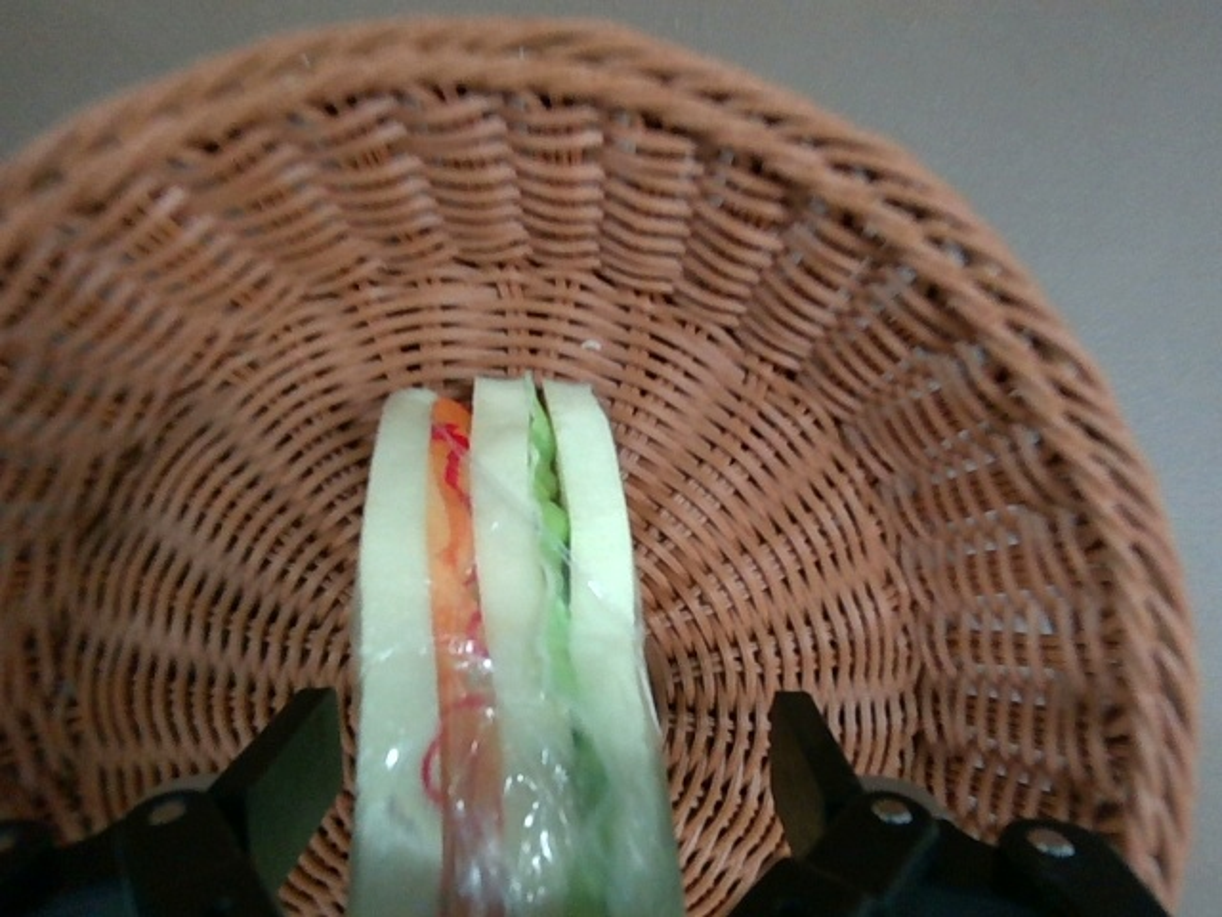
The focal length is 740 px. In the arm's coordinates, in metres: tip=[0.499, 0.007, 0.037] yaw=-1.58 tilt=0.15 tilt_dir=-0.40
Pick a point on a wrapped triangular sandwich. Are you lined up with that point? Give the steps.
Wrapped triangular sandwich: pixel (503, 669)
Where the gripper would land: (561, 705)
Error right in the image ≈ -0.009 m
Error up in the image ≈ 0.020 m
Image right, in the arm's axes = (cos(yaw), sin(yaw)) = (cos(-1.58), sin(-1.58)) = (-0.009, -1.000)
Image up, in the arm's axes = (-sin(yaw), cos(yaw)) = (1.000, -0.009)
Move = error right * image right + error up * image up = -0.009 * (-0.009, -1.000) + 0.020 * (1.000, -0.009) = (0.020, 0.009) m
Goal = tip + move = (0.499, 0.007) + (0.020, 0.009) = (0.519, 0.016) m
Length of the move = sqrt(0.020^2 + 0.009^2) = 0.022 m
Lined up (within 0.02 m)? 0.022 >= 0.02, so no
